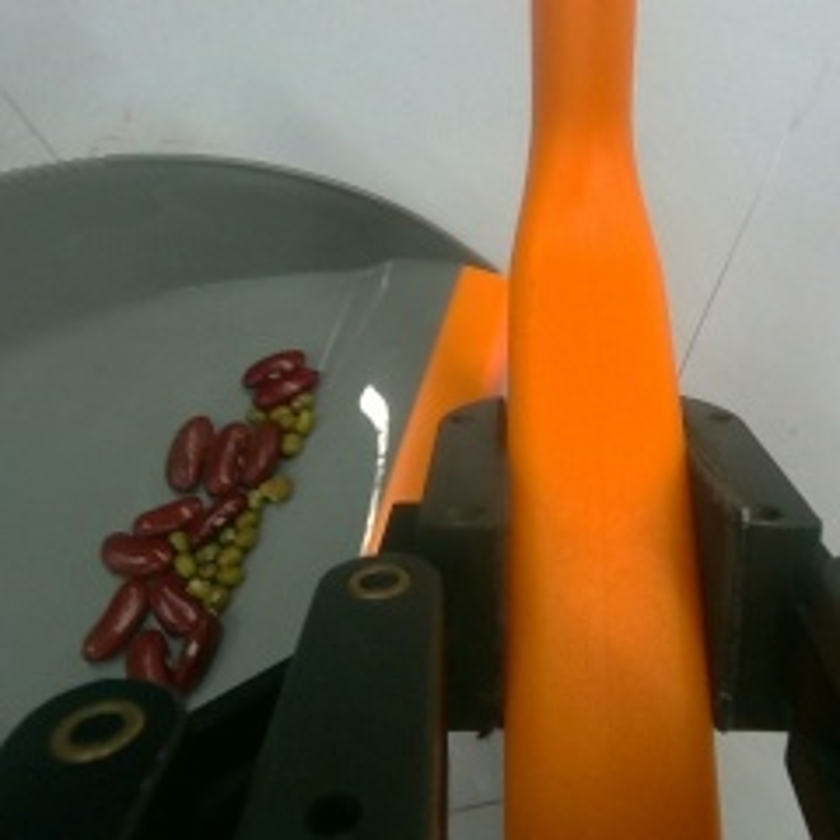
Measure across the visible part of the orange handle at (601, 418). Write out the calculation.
Real size ~ 2.1 cm
Opposite edges: (509, 422), (681, 416)
Size in pixels = sqrt((681 - 509)**2 + (422 - 416)**2) = 172 px
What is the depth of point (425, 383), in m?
0.179
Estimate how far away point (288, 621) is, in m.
0.155
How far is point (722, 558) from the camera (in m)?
0.078
